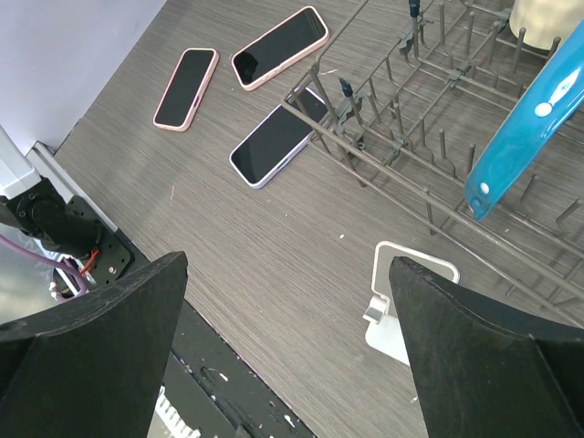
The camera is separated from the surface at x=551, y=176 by 35.8 cm.
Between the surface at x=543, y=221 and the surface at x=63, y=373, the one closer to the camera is the surface at x=63, y=373.
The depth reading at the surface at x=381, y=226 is 41.0 cm.
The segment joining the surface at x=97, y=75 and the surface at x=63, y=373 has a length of 83.8 cm.
